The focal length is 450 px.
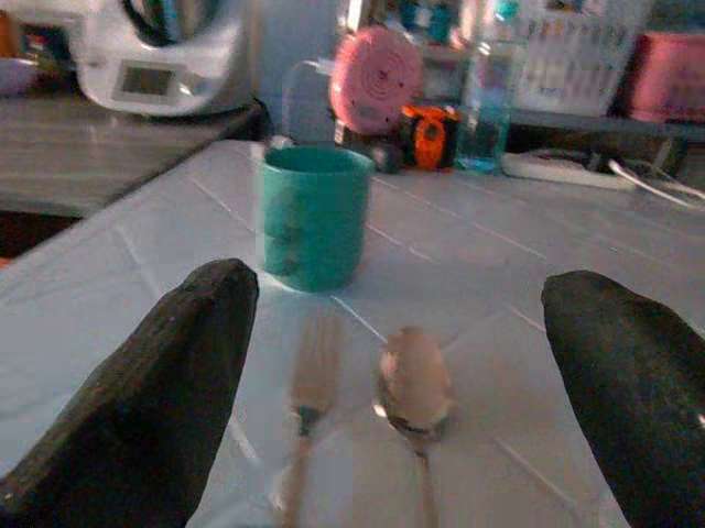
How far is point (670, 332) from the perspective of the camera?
69 mm

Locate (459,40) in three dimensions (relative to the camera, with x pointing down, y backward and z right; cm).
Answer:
(-38.3, -77.7, 18.8)

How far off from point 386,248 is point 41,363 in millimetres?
260

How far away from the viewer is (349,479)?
0.622ft

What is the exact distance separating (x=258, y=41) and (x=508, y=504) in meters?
0.913

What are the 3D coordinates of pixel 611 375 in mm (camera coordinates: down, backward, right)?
(19, -75, 44)

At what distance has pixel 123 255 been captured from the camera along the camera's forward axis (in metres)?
0.355

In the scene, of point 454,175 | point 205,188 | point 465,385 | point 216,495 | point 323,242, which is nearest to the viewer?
point 216,495

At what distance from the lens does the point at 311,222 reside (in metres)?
0.283

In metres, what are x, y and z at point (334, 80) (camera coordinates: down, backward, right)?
(-0.257, -0.640, -0.025)

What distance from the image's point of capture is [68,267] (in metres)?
0.331

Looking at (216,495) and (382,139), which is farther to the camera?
(382,139)

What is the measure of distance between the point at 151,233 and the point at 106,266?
6.5 centimetres

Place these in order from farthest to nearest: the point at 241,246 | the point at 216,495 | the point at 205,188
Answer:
the point at 205,188 → the point at 241,246 → the point at 216,495

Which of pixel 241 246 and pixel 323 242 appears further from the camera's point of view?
pixel 241 246

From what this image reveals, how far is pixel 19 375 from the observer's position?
0.230 meters

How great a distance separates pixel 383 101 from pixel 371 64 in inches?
2.11

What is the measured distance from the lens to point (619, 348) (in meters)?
0.074

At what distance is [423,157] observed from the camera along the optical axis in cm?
62.7

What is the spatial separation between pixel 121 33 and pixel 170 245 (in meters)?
0.655

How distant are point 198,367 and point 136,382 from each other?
1.1cm

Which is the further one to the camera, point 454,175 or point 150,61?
point 150,61

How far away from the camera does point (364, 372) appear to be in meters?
0.249
